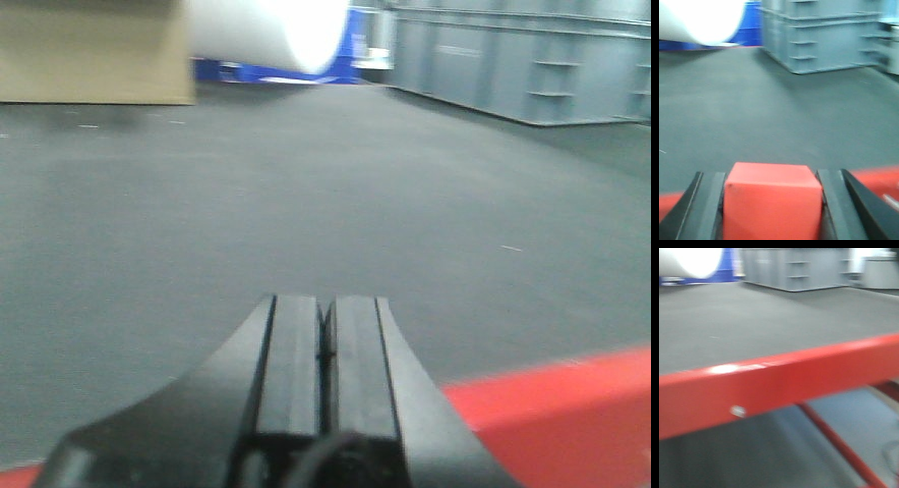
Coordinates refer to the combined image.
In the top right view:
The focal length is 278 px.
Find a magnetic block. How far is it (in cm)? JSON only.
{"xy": [772, 204], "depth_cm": 9.2}
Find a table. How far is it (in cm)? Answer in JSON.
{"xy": [757, 117], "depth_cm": 84.8}
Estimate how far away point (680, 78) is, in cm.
121.3
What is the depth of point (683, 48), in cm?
167.1
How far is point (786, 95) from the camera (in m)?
1.006
